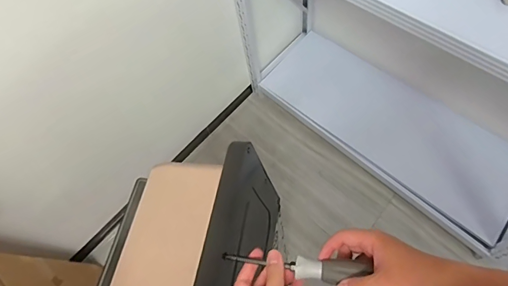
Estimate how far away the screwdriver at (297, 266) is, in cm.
46.7
